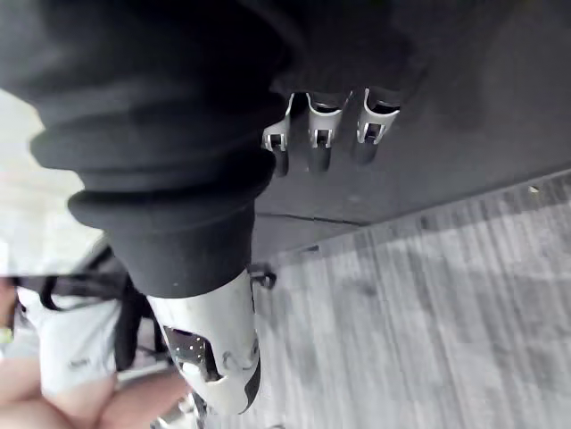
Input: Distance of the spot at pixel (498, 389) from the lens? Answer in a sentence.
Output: The z-distance from the camera to the spot at pixel (498, 389) is 51.7 centimeters.
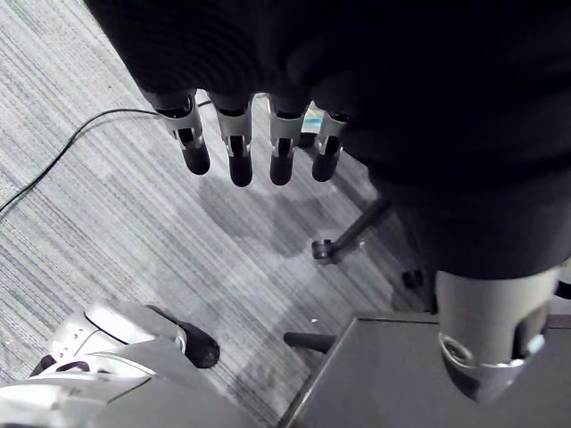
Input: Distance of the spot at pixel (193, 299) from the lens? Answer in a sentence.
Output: The z-distance from the camera to the spot at pixel (193, 299) is 58.1 centimeters.
